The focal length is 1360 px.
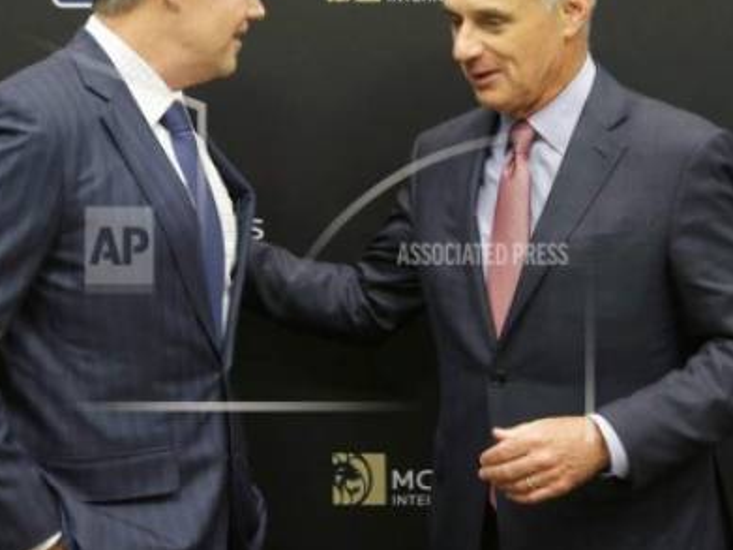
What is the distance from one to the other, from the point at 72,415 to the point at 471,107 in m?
0.94

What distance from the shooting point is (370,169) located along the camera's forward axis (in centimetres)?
241

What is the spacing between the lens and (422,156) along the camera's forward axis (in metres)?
2.14

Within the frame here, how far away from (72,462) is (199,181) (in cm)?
42

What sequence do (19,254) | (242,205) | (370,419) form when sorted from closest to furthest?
(19,254) < (242,205) < (370,419)

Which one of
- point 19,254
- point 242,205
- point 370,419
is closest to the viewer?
point 19,254

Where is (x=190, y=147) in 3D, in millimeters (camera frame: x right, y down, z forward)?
(-247, -179, 1905)

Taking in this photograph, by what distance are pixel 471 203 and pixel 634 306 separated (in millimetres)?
279

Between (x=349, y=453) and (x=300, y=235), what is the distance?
0.41 m

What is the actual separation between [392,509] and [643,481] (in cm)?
75

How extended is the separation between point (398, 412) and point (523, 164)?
67cm

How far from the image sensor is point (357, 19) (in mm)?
2345

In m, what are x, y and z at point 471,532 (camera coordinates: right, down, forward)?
(0.15, 0.38, 2.02)

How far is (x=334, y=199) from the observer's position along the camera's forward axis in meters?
2.42

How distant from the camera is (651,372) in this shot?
193 centimetres

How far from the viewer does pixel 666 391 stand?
6.07 feet

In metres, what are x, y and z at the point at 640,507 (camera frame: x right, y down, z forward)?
(0.38, 0.32, 1.92)

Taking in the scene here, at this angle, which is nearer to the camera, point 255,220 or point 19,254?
point 19,254

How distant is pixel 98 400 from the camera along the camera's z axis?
5.79 ft

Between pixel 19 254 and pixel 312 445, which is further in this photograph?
pixel 312 445

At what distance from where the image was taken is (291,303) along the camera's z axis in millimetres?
2254

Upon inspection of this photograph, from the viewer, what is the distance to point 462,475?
80.0 inches
